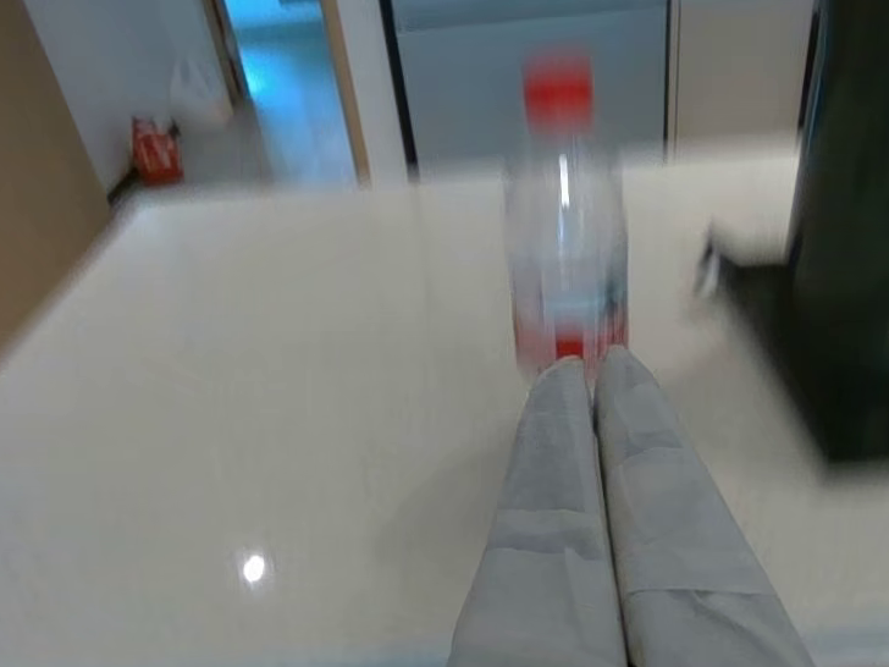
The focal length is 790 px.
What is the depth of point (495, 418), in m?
0.495
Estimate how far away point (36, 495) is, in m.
0.464
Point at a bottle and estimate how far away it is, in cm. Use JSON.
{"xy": [562, 183], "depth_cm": 35.9}
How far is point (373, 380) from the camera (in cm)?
53.7
